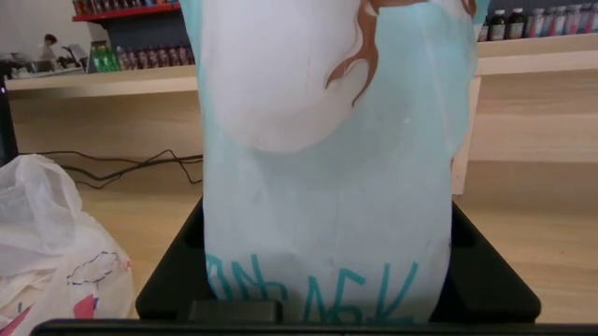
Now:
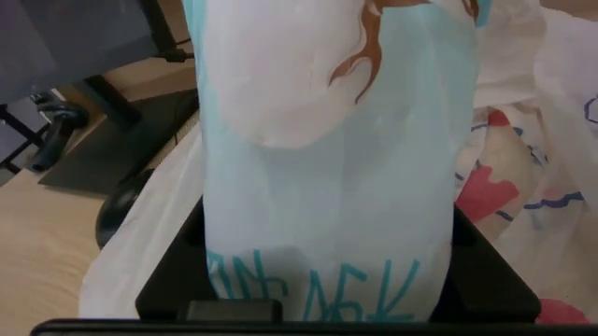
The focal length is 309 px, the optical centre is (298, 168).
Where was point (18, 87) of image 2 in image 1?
out of view
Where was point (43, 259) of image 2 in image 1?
out of view
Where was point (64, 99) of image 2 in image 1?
out of view
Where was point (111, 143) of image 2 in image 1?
out of view
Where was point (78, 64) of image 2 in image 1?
out of view
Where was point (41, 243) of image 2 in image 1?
out of view
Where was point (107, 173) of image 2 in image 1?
out of view
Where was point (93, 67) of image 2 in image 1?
out of view
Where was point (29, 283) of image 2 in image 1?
out of view
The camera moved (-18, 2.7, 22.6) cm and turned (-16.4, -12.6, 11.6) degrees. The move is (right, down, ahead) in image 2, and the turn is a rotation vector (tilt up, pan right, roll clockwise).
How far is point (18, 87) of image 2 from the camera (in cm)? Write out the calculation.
Same point in image 1: out of view, so can't triangulate
Depth by eye ≈ 37.7 cm
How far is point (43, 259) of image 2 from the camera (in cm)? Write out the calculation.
Same point in image 1: out of view, so can't triangulate
Depth by eye ≈ 32.8 cm
